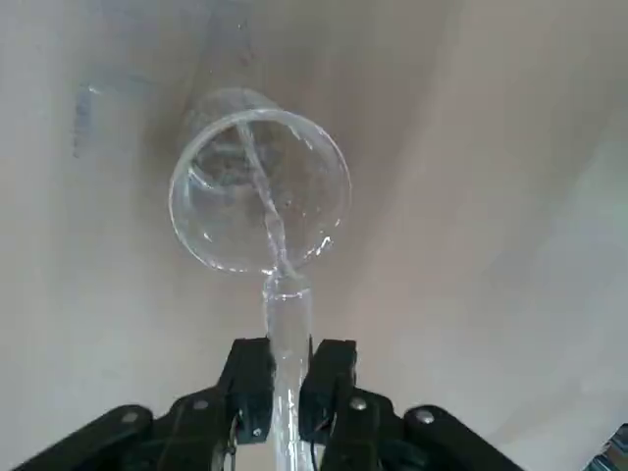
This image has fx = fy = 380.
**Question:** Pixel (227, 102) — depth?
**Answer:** 0.229 m

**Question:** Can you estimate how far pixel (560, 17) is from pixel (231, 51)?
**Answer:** 0.236 m

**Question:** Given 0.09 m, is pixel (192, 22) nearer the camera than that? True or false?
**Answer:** false

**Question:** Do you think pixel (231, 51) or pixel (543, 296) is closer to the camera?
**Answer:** pixel (231, 51)

